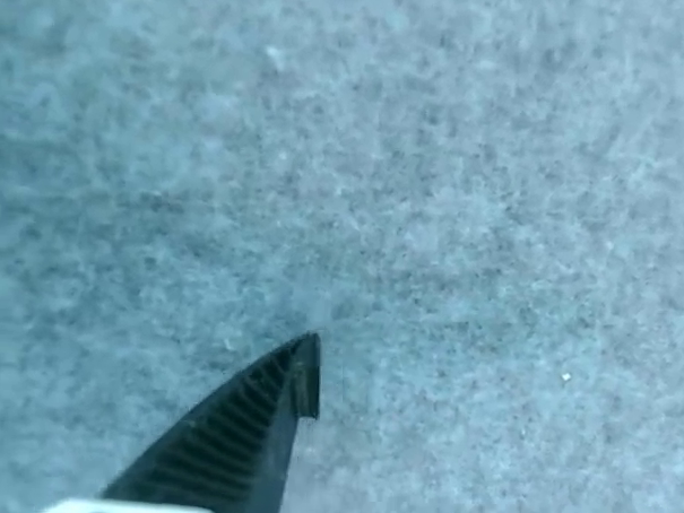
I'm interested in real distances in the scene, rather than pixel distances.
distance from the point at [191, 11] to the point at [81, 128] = 33 mm
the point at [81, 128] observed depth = 105 mm
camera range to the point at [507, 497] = 125 mm
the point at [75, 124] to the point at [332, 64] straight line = 54 mm
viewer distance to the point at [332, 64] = 110 mm
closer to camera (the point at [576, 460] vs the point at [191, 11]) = The point at [191, 11]
